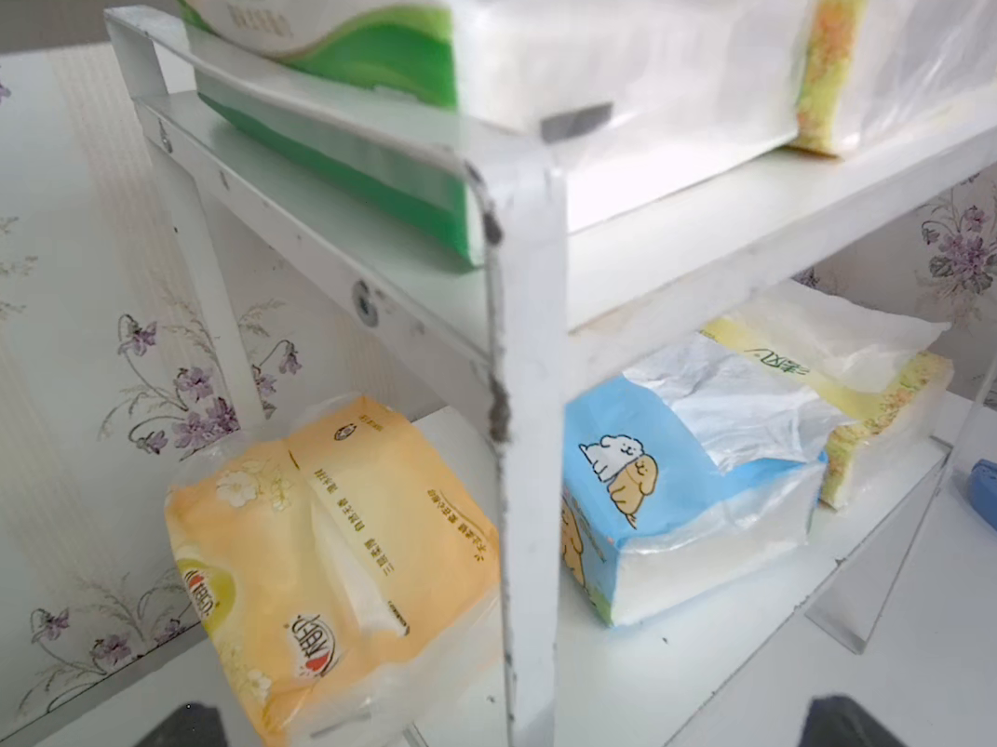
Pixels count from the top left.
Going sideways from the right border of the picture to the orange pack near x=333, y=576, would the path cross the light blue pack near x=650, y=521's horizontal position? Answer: yes
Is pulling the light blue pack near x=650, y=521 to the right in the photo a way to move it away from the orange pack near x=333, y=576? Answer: yes
